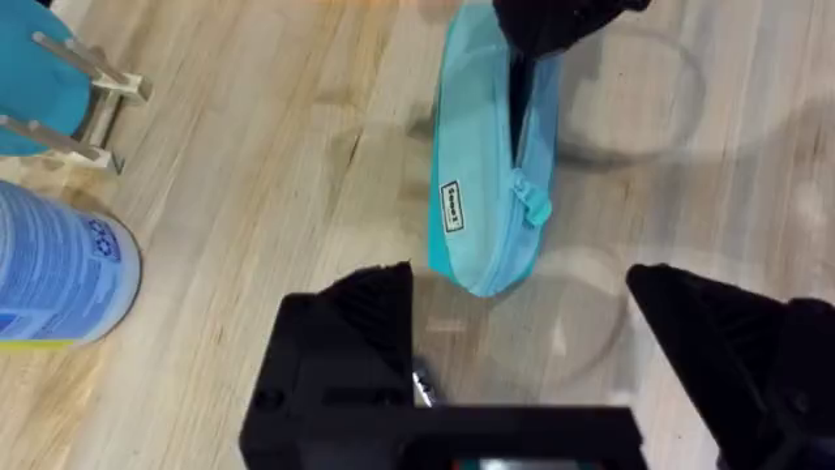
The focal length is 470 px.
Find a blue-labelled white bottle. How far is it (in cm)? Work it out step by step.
Location: (68, 248)
Opposite edges: (69, 208), (69, 344)
Apparent size = 344 - 208 = 136 px
Real size ≈ 9.6 cm
Distance from the camera = focal length × real size / apparent size = 470 × 9.6 / 136 = 33.2 cm
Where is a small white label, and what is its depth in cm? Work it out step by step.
Location: (450, 193)
Opposite edges: (448, 183), (455, 230)
Apparent size = √((455 - 448)² + (230 - 183)²) = 48 px
Real size ≈ 3.1 cm
Distance from the camera = focal length × real size / apparent size = 470 × 3.1 / 48 = 30.4 cm
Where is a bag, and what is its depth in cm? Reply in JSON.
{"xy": [491, 187], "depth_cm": 27.8}
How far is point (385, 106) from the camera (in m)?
0.385
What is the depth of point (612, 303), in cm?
34.1
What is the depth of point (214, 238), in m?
0.376
